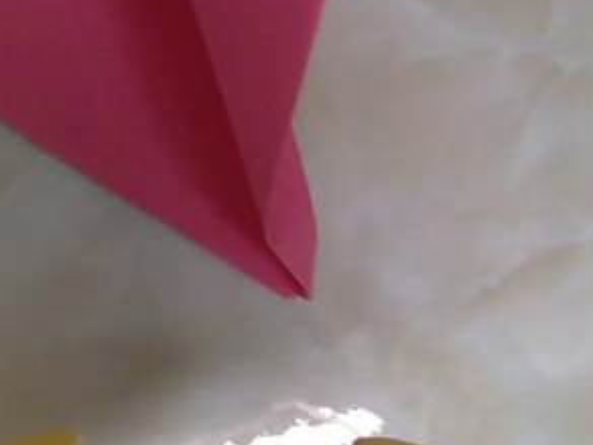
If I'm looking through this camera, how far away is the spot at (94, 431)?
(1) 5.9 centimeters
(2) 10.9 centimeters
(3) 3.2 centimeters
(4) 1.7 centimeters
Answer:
(2)
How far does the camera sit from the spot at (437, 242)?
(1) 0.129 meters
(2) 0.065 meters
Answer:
(1)
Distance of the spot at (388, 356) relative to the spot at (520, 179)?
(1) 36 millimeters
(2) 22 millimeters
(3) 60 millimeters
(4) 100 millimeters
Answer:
(1)
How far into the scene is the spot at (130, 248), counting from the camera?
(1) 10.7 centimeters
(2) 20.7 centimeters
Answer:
(1)
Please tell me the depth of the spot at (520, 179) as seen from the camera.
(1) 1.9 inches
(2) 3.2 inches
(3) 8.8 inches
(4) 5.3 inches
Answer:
(4)
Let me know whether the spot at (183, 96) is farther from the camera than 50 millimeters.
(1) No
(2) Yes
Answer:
(2)
